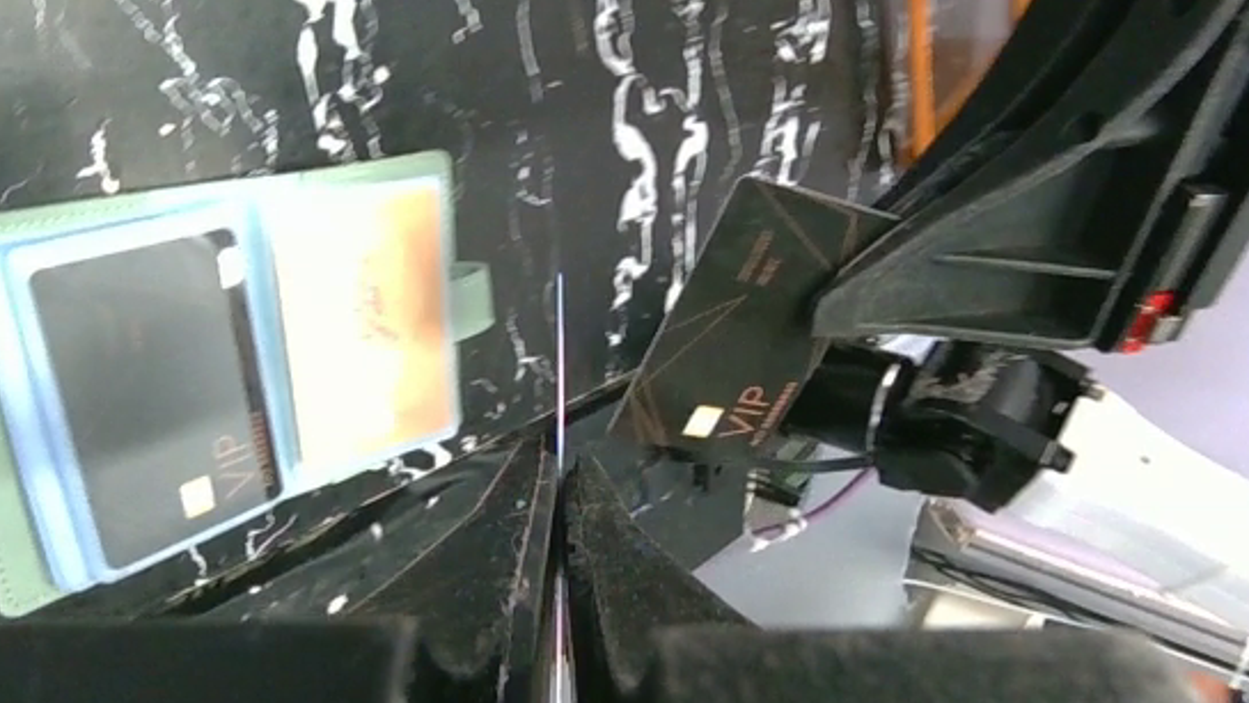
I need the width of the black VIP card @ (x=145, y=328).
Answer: 51 millimeters
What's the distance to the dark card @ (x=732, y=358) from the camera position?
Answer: 249 millimeters
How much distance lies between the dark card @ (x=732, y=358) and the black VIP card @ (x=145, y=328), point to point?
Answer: 158 millimeters
